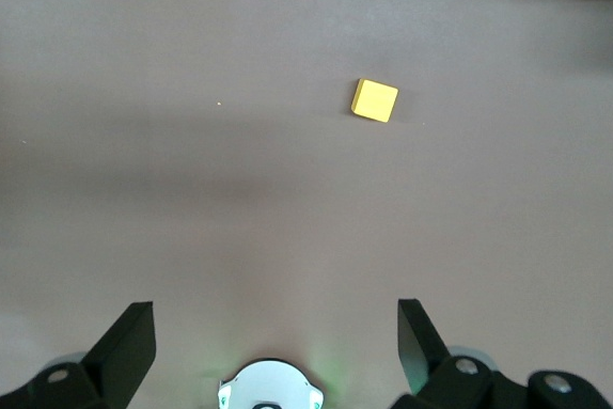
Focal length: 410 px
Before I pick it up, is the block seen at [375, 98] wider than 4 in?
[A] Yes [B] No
B
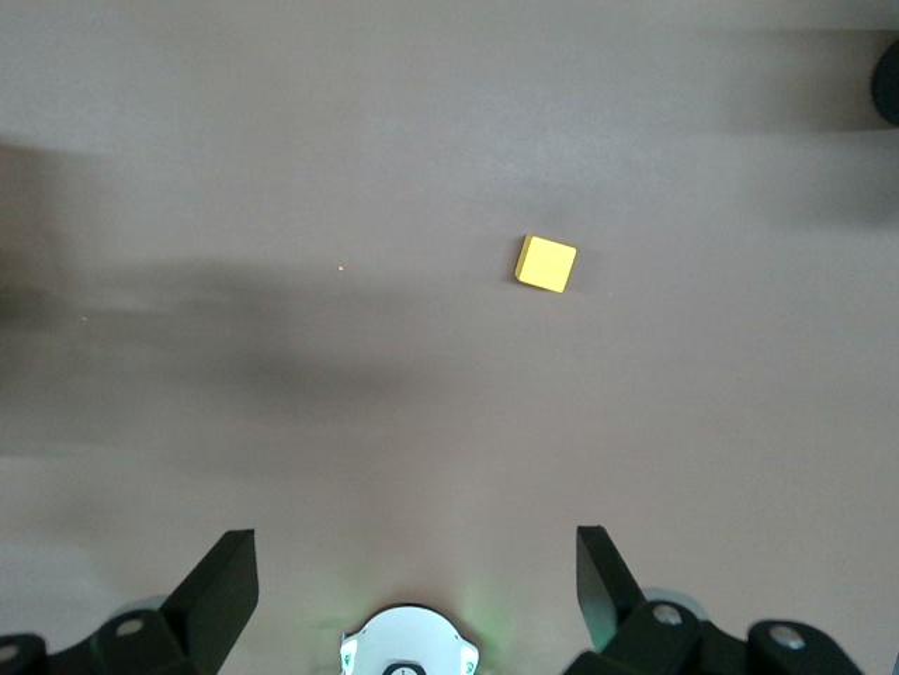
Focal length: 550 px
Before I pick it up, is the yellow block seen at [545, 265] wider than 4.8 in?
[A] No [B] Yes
A
